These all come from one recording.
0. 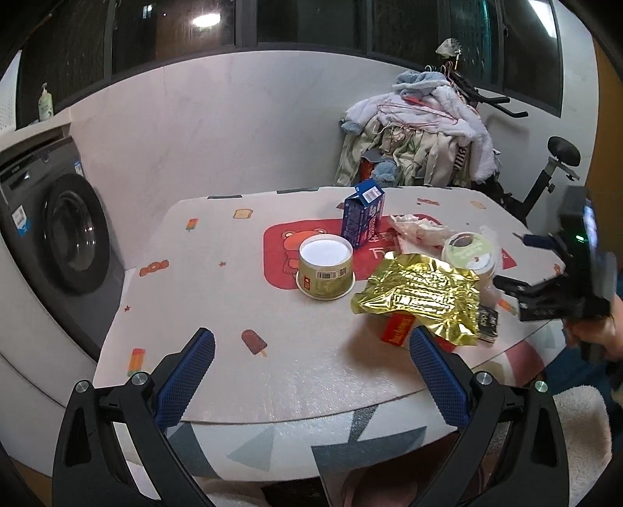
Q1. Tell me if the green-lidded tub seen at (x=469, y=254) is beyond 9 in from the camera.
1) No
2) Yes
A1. 2

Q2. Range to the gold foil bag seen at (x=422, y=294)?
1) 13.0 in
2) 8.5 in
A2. 2

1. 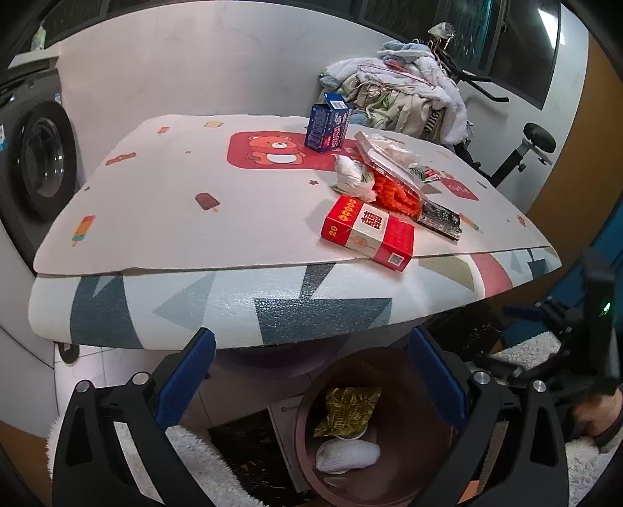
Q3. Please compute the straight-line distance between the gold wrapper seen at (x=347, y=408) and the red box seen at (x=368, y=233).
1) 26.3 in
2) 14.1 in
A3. 2

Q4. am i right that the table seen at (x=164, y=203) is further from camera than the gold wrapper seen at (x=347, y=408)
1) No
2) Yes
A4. 1

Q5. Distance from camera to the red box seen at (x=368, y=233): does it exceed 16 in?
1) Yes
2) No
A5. 2

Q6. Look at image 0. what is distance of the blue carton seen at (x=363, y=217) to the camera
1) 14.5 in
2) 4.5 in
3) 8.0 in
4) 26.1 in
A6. 1

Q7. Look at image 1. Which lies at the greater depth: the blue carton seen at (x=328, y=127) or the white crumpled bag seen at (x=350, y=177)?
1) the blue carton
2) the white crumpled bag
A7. 1

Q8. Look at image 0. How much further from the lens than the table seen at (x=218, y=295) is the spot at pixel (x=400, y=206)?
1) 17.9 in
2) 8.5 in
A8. 2

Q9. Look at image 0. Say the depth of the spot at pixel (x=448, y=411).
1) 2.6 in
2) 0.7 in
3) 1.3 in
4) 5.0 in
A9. 1

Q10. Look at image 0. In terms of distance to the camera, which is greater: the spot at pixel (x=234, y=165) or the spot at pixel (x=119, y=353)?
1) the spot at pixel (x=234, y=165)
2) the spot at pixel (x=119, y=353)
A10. 1

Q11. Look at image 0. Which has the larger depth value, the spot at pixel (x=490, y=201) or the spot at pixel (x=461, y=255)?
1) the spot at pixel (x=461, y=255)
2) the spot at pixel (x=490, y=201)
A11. 2

